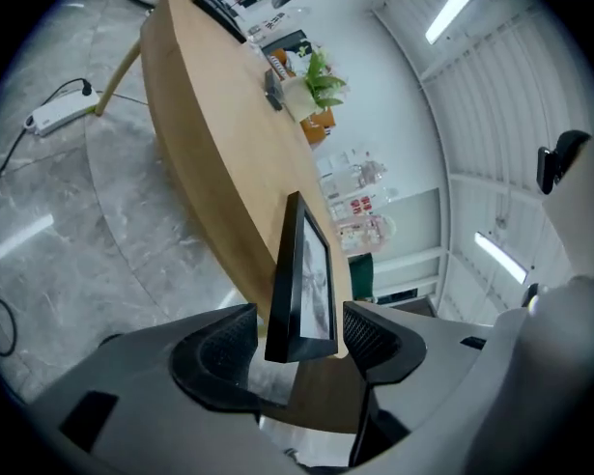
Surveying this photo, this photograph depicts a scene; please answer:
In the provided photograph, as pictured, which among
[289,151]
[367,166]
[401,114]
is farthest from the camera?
[401,114]

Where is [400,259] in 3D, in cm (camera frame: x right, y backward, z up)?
(258.1, -319.2, -56.6)

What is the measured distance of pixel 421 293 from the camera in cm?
356.2

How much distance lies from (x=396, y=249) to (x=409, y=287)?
1.34 m

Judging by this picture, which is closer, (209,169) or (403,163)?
(209,169)

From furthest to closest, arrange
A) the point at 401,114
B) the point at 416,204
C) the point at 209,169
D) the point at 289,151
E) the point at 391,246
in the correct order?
the point at 391,246
the point at 416,204
the point at 401,114
the point at 289,151
the point at 209,169

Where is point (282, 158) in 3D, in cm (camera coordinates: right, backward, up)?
(-2.0, -18.7, 11.0)

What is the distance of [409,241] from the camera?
9.801 feet

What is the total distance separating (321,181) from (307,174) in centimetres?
10.7

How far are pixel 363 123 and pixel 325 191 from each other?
2.82 meters

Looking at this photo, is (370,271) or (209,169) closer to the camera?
(209,169)

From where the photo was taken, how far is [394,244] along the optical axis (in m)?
3.12

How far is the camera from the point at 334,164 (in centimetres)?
234.0

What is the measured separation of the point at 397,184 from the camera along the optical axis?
95.99 inches

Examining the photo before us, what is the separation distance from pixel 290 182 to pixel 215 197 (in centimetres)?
11.6

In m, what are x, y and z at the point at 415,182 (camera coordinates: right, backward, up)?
(2.368, -2.310, 1.071)

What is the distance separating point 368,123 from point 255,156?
310.2 centimetres

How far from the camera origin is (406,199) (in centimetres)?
257.6

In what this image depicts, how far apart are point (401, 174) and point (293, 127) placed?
3011 mm

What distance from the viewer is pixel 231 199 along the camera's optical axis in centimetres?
9.5

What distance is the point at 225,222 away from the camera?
0.332ft

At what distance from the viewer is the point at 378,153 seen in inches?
89.74

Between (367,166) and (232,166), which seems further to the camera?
(367,166)
